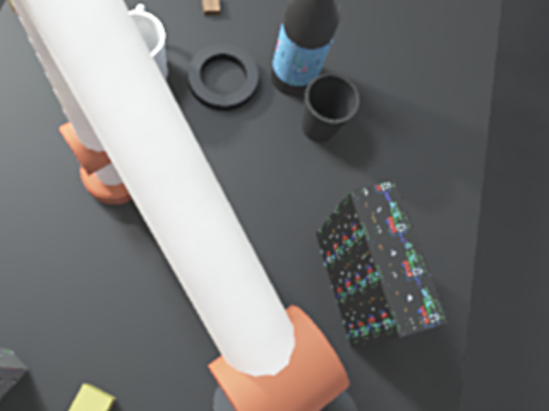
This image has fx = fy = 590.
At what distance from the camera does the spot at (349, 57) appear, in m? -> Somewhere near 0.982 m.
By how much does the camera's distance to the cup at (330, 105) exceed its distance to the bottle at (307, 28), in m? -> 0.154 m.
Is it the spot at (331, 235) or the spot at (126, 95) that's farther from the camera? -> the spot at (331, 235)
